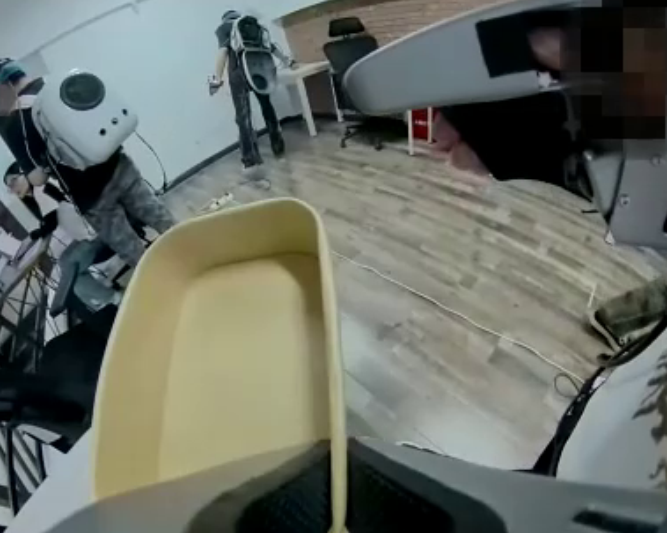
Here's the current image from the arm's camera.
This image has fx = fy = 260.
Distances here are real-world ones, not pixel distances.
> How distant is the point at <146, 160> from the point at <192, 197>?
92.3 cm
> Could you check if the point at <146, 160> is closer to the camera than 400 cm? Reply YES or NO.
YES
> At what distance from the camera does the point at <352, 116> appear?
335.0 cm
